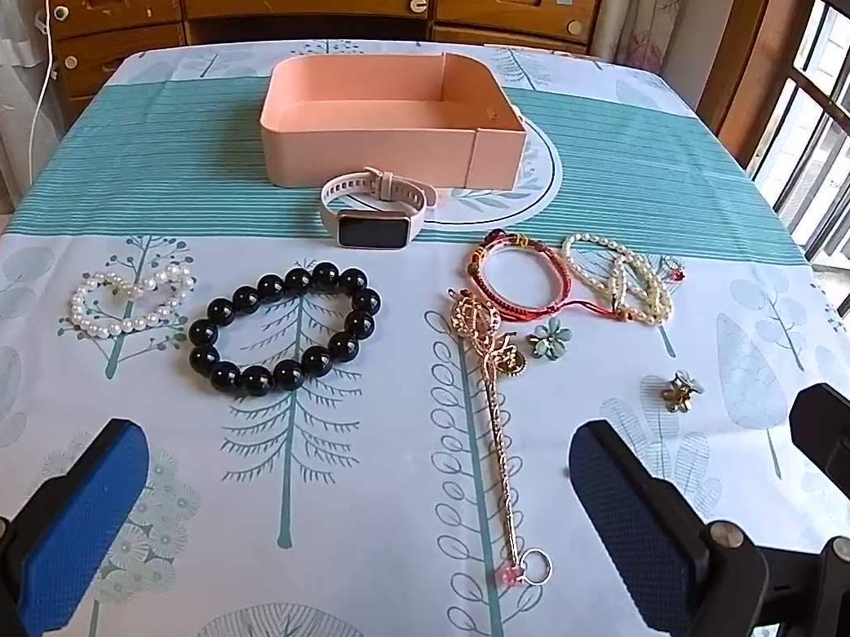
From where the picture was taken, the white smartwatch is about twenty-nine centimetres away.
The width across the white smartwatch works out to seven centimetres.
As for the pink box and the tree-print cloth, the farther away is the pink box.
